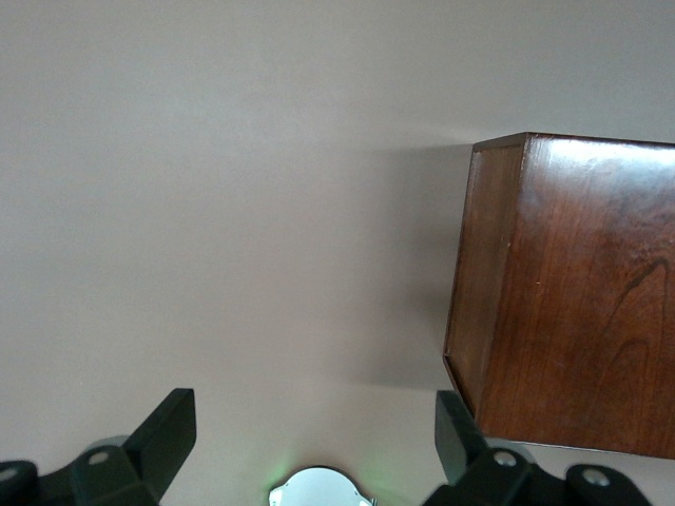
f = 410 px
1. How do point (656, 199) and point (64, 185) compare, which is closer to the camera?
Point (656, 199).
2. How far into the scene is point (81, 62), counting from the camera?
Roughly 61.8 cm.
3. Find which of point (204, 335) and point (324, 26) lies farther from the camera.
Point (204, 335).
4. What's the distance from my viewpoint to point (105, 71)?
Roughly 61.8 cm.
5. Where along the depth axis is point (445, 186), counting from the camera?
Roughly 62.2 cm.
